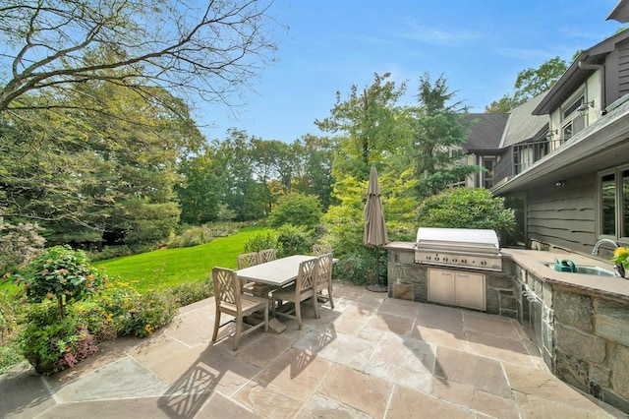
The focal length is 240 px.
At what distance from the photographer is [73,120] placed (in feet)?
10.7

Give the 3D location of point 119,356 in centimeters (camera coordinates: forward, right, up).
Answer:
(292, -236, -178)

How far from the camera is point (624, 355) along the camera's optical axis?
6.37 feet

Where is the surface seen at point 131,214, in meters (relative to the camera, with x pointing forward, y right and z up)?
(12.73, -9.67, -0.29)

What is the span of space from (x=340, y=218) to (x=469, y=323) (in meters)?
4.13

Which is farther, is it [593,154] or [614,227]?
[614,227]

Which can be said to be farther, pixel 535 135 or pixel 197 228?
pixel 197 228

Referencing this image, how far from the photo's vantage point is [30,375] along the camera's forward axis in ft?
8.53

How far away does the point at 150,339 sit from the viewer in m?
3.29

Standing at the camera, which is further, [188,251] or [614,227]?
[188,251]

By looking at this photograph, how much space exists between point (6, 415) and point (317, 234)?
8125 millimetres

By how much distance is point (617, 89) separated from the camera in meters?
5.04

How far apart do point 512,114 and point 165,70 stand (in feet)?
57.0

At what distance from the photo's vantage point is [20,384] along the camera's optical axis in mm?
2467

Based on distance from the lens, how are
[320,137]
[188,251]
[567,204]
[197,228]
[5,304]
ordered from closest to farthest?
1. [5,304]
2. [567,204]
3. [188,251]
4. [197,228]
5. [320,137]

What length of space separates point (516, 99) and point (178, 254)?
2577cm

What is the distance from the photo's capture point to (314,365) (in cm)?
264

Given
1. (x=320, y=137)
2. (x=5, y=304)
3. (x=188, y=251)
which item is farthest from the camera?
(x=320, y=137)

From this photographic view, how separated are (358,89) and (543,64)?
16298 millimetres

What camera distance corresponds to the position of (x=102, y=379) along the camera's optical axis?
8.23 ft

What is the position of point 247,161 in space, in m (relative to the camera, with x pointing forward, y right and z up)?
(31.12, -8.69, 6.15)

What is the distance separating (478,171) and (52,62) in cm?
1307

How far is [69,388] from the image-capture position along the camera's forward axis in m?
2.39
